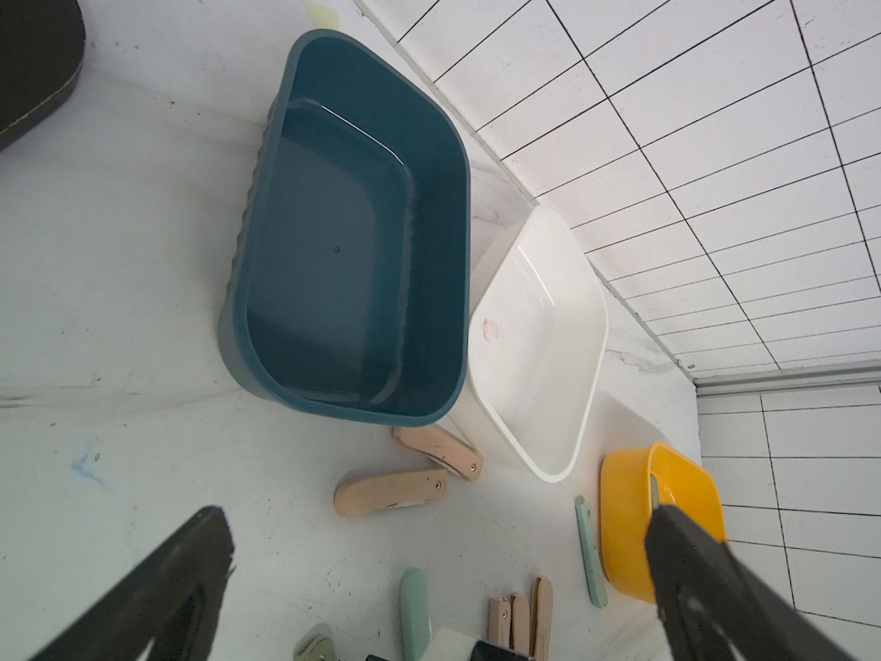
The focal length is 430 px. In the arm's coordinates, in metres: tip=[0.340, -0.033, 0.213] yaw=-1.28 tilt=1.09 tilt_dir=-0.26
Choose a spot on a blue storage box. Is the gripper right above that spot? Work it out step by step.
Blue storage box: pixel (349, 283)
Where the gripper would land: (160, 491)
Offset right in the picture ~ 0.102 m
Offset up in the picture ~ 0.134 m
Picture right, in the arm's axes = (cos(yaw), sin(yaw)) = (cos(-1.28), sin(-1.28)) = (0.287, -0.958)
Picture up, in the arm's axes = (-sin(yaw), cos(yaw)) = (0.958, 0.287)
Move = offset right * picture right + offset up * picture up = 0.102 * (0.287, -0.958) + 0.134 * (0.958, 0.287) = (0.158, -0.059) m
Goal = tip + move = (0.340, -0.033) + (0.158, -0.059) = (0.498, -0.092) m
Distance to move = sqrt(0.158**2 + (-0.059)**2) = 0.169 m
Lined up (within 0.02 m)? 0.169 >= 0.02, so no
